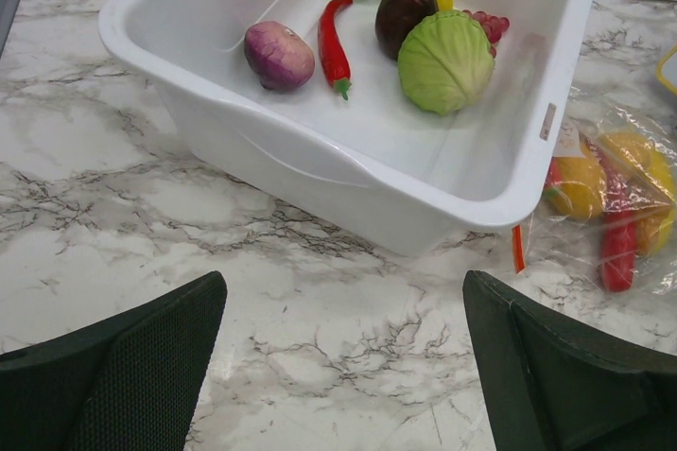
the onion at <278, 53> physical width: 5.8 cm
the onion at <278, 53> camera range: 39.3 cm
the green cabbage depth value: 39.5 cm
